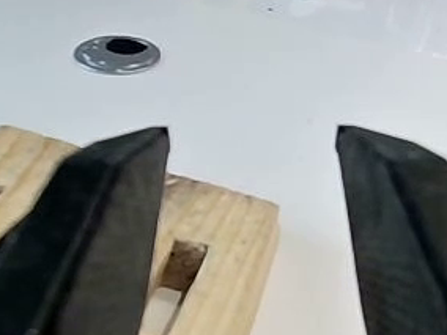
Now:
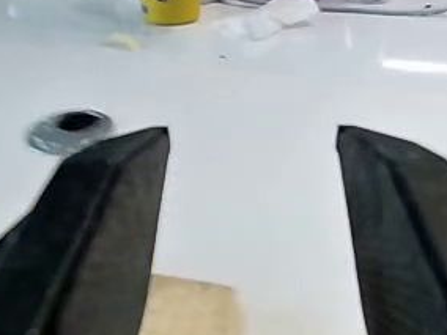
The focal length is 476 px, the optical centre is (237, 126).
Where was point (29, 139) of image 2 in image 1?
[77, 56]
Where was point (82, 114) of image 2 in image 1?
[131, 41]
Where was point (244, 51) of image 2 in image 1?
[291, 6]
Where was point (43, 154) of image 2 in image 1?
[91, 70]
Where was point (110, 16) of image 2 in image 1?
out of view
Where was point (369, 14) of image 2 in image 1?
out of view
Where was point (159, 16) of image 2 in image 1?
out of view
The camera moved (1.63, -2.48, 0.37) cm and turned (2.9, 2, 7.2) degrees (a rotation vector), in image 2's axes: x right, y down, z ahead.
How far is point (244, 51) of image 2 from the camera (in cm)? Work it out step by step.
Same point in image 1: (291, 6)
Lens distortion: small
Corrected for the turn = (291, 6) rotated by (-2.9, -2, -7.2) degrees = (260, 27)
Shift in y = 27 − 51 = -24 px
Pixels from centre = 27 − 126 = -99 px
Depth = (focal length × move down − pixels from centre × move ahead) ÷ shift = (476 × (-2.48) − (-99) × 0.37) ÷ (-24) = (-1180.48 − (-36.63)) ÷ (-24) = -1143.85 ÷ (-24) = 47.7 cm
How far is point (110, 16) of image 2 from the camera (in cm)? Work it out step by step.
Same point in image 1: out of view, so can't triangulate
Estimated depth ≈ 57.1 cm
